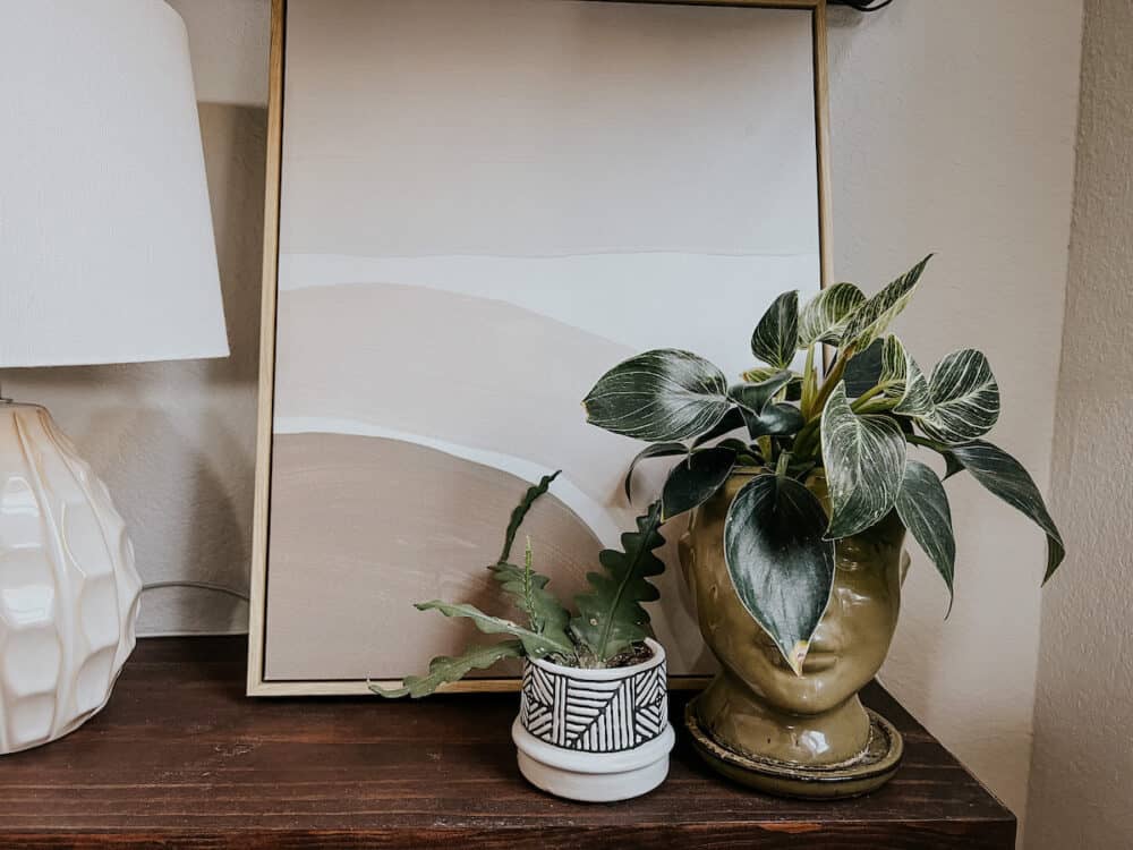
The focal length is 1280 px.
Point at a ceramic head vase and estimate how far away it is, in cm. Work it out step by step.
Position in the image: (759, 668)
Edge pixels: (755, 470), (800, 767)
Span in the image = √((800 − 755)² + (767 − 470)²) = 300 px
Real span ≈ 20.0 cm
Depth = focal length × real span ÷ span in the image = 1280 × 20.0 ÷ 300 = 85.3 cm
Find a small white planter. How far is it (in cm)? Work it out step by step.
Position in the image: (595, 729)
Edge pixels: (512, 738), (667, 721)
Span in the image = √((667 − 512)² + (738 − 721)²) = 156 px
Real span ≈ 10.1 cm
Depth = focal length × real span ÷ span in the image = 1280 × 10.1 ÷ 156 = 82.9 cm
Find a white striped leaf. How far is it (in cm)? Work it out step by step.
Position in the image: (781, 560)
Edge pixels: (767, 474), (799, 673)
Span in the image = √((799 − 767)² + (673 − 474)²) = 202 px
Real span ≈ 12.4 cm
Depth = focal length × real span ÷ span in the image = 1280 × 12.4 ÷ 202 = 78.6 cm
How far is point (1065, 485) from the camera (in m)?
1.129
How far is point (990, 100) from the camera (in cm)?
113.2
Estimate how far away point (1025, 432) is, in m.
1.158
